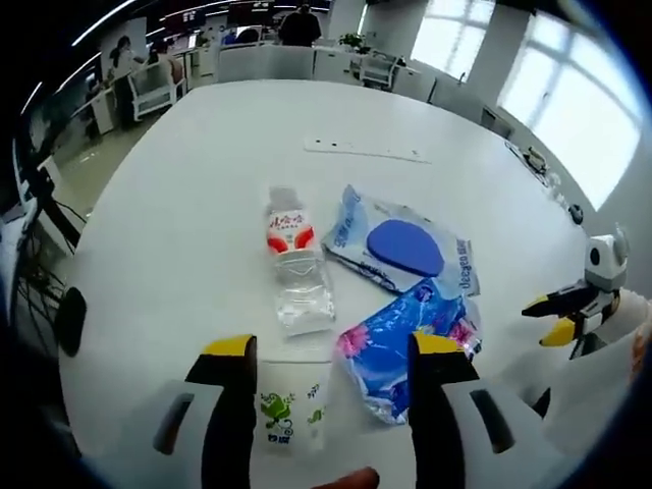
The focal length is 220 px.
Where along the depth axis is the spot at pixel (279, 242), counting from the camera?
Its depth is about 18.9 cm.
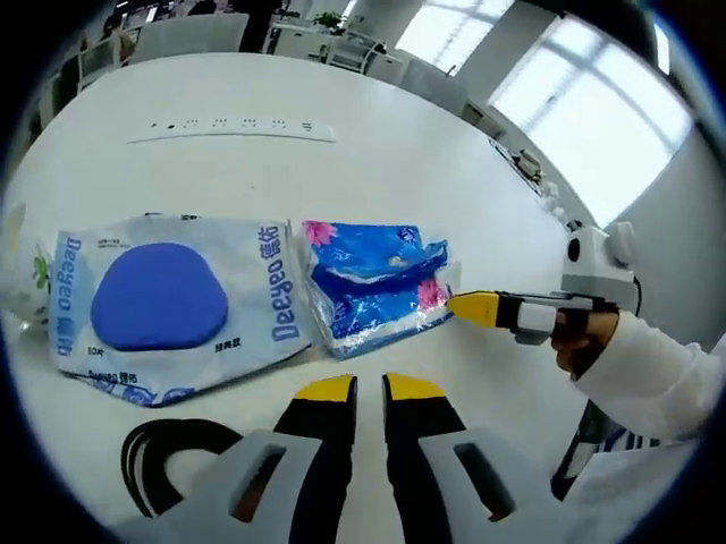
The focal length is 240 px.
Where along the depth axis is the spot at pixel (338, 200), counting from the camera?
Its depth is about 23.6 cm.
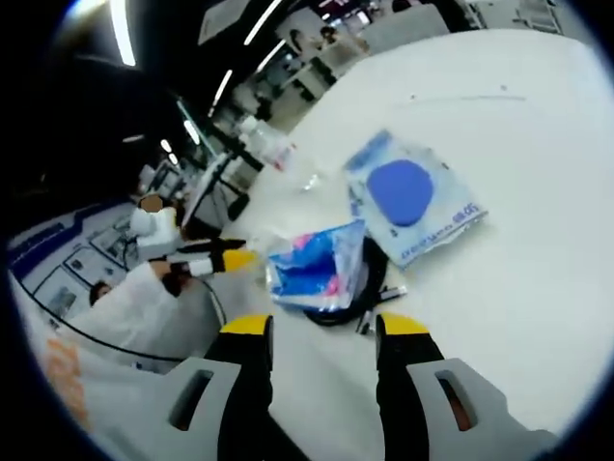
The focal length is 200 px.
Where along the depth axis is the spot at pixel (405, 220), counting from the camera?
Its depth is about 19.7 cm.
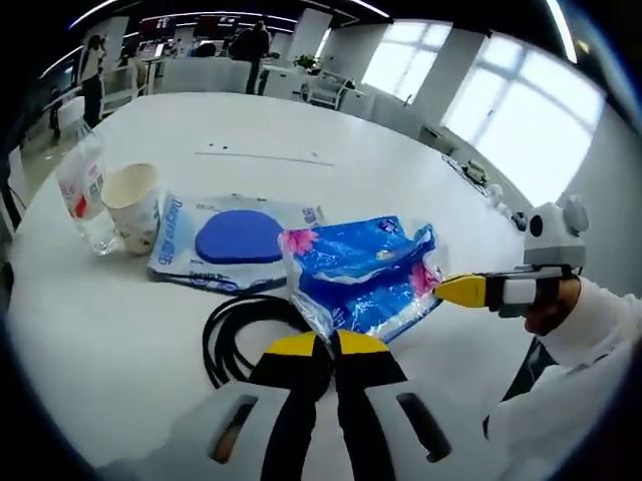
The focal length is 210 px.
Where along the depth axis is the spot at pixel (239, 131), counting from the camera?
Its depth is about 42.6 cm.
